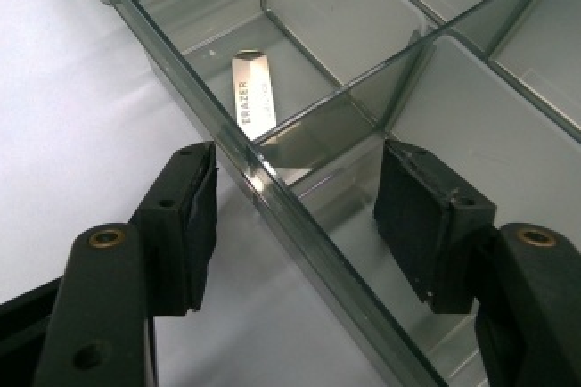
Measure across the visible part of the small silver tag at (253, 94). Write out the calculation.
Real span ≈ 1.1 cm
Endpoints: (236, 96), (271, 93)
Span in pixels = √((271 - 236)² + (96 - 93)²) = 35 px
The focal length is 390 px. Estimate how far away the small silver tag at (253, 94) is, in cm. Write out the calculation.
Distance from the camera = focal length · real span / span in pixels = 390 · 1.1 / 35 = 12.3 cm
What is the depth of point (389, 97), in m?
0.098
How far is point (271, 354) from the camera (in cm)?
9.5
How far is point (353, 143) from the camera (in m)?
0.114
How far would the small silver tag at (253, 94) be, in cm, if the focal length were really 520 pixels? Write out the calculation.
Distance from the camera = focal length · real span / span in pixels = 520 · 1.1 / 35 = 16.3 cm
